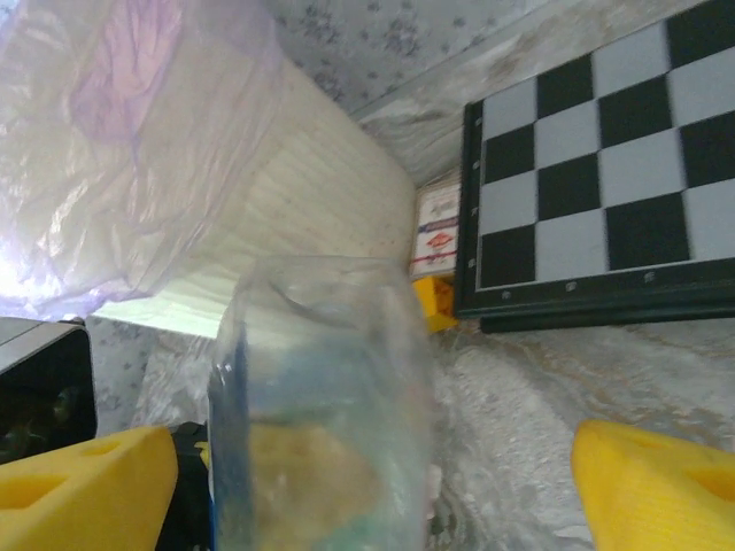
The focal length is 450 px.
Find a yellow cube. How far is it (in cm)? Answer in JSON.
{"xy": [434, 293], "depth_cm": 33.3}
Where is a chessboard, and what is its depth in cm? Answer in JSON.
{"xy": [598, 207], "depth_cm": 26.0}
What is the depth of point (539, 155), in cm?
30.0
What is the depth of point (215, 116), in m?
0.230
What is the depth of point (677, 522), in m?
0.063
